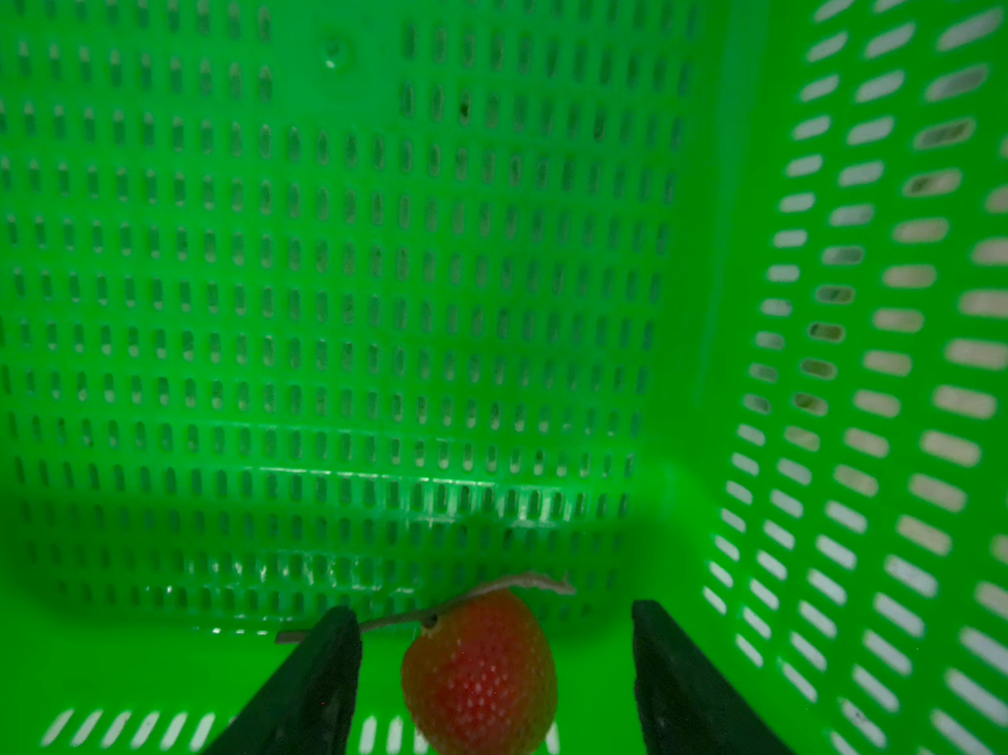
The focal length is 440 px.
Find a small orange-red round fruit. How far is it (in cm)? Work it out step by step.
Location: (479, 662)
Edge pixels: (414, 722), (551, 654)
Span in pixels = sqrt((551 - 414)^2 + (722 - 654)^2) = 153 px
Physical span: about 3.8 cm
Distance from the camera = focal length * physical span / span in pixels = 440 * 3.8 / 153 = 10.9 cm
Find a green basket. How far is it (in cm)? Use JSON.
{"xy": [366, 306], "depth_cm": 11.5}
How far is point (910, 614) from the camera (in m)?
0.08
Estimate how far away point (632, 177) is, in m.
0.11
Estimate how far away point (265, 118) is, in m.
0.10
